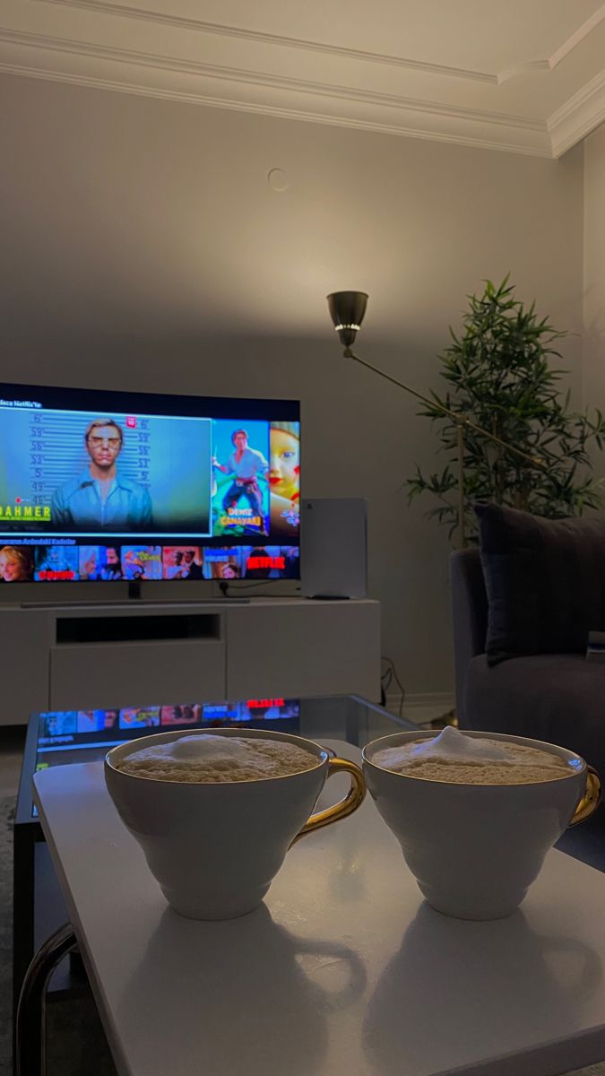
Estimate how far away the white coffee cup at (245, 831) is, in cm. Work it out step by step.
Endpoints: (106, 787), (366, 787)
True span ~ 15.9 cm
Span in pixels = 366 - 106 = 260 px
Focal length ~ 830 px
Depth = focal length * true span / span in pixels = 830 * 15.9 / 260 = 50.8 cm
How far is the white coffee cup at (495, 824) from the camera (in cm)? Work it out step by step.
Endpoints: (367, 787), (600, 787)
True span ~ 14.3 cm
Span in pixels = 600 - 367 = 233 px
Depth = focal length * true span / span in pixels = 830 * 14.3 / 233 = 50.9 cm
